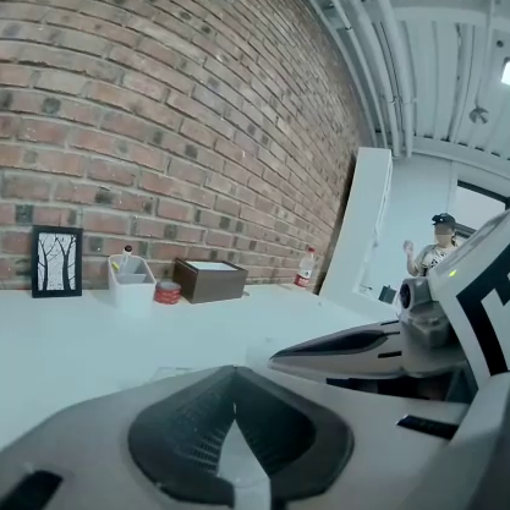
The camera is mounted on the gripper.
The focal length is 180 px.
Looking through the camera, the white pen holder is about 0.356 meters away.
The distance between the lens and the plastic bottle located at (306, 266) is 0.841 meters.
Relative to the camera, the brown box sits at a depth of 0.471 meters.
